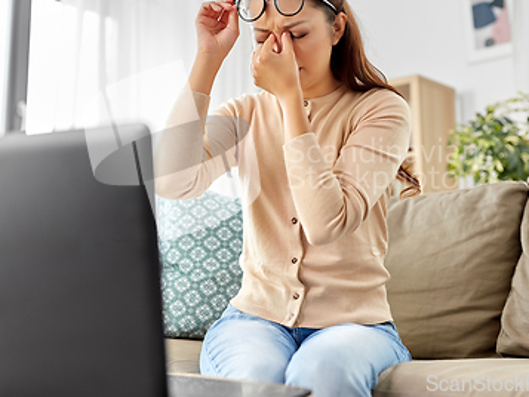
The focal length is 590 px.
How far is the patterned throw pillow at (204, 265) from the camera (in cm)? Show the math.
Endpoints: (191, 199), (201, 339)
Physical size: about 37.4 cm
Size in the image = sqrt((201 - 191)^2 + (339 - 199)^2) = 140 px
Distance from the camera = focal length * physical size / size in the image = 590 * 37.4 / 140 = 157.6 cm
